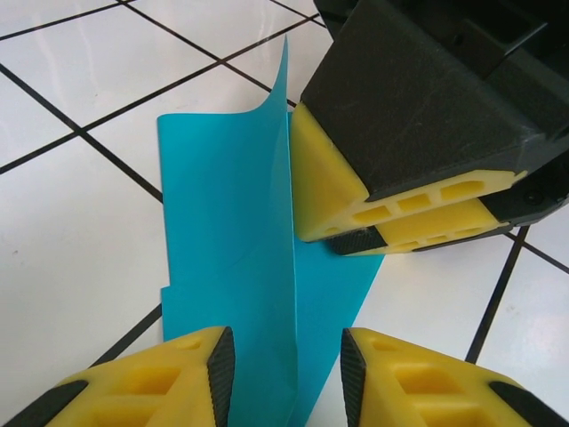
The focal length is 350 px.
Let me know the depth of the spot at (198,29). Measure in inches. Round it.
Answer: 10
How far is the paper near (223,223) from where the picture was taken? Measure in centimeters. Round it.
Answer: 15
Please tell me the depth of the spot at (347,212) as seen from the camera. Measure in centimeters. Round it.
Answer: 9
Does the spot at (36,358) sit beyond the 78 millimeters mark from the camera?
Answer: Yes.
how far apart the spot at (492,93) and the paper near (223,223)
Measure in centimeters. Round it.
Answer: 11
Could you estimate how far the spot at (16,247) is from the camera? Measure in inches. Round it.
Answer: 5
